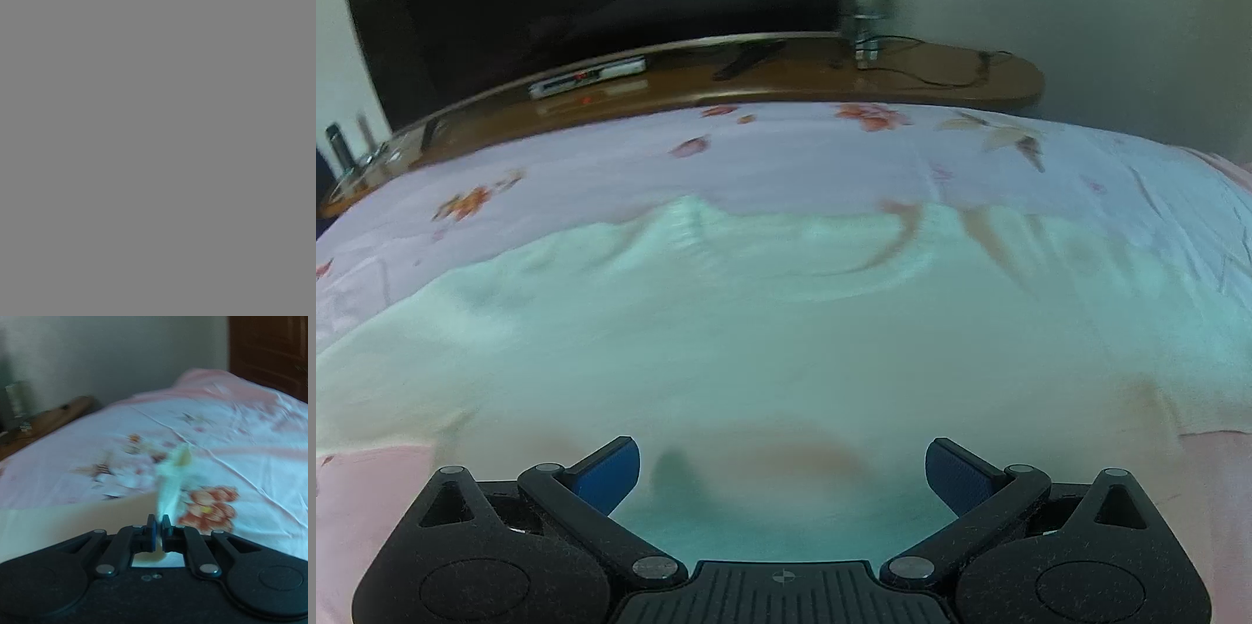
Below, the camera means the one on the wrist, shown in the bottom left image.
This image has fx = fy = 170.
Q1. The pale pink sheet @ (268, 448) is how far from the camera?
a) 69.5 centimetres b) 25.2 centimetres c) 41.8 centimetres d) 115.6 centimetres
A1. b)

Q2. What's farther from the viewpoint: the panelled brown wooden door @ (275, 356) or the point at (47, 504)?
a) the panelled brown wooden door @ (275, 356) b) the point at (47, 504)
A2. a)

Q3. Checking: how far is the point at (268, 396) from my camera right now?
a) 96.1 centimetres b) 37.1 centimetres c) 59.7 centimetres d) 23.0 centimetres
A3. b)

